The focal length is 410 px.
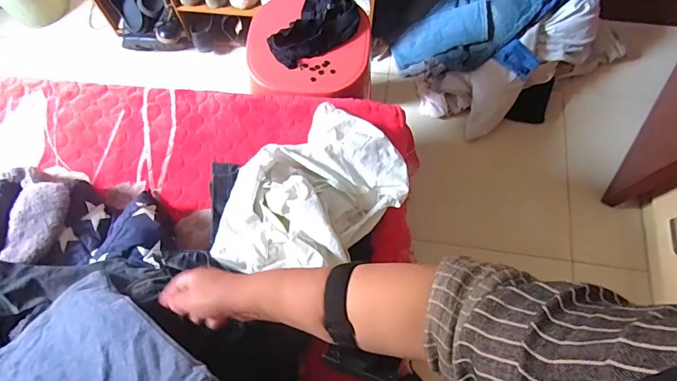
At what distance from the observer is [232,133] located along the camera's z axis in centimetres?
89.1

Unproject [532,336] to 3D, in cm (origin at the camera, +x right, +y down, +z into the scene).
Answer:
(9.6, 7.3, 21.1)

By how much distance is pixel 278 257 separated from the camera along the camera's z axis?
2.216ft

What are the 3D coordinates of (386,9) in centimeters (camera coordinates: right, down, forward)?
(17.4, -67.1, 155.3)

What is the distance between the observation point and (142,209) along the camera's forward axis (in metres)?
0.737

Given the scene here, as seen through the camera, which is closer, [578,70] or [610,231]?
[610,231]

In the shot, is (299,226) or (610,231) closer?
(299,226)

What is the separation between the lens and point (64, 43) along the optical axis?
1544 mm

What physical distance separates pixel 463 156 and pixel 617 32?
717 millimetres

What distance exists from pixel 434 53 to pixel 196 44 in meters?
0.870

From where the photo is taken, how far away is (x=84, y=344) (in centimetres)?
52.4

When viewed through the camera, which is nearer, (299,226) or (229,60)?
(299,226)

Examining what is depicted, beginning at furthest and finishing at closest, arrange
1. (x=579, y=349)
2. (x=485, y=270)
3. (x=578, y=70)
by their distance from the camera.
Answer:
(x=578, y=70)
(x=485, y=270)
(x=579, y=349)

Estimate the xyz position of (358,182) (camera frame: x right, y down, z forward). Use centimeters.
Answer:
(3.7, -1.6, 81.4)

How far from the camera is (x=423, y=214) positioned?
1.510m

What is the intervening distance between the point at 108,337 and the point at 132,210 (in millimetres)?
286

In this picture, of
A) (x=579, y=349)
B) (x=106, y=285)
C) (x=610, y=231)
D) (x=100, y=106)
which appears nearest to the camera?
(x=579, y=349)

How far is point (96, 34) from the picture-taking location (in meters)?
1.596

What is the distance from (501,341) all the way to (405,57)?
54.61 inches

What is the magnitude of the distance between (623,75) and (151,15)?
1804 mm

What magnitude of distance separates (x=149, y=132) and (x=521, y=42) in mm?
1105

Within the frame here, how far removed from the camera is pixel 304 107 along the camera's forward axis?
90.7 cm

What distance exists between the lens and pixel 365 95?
1.002 metres
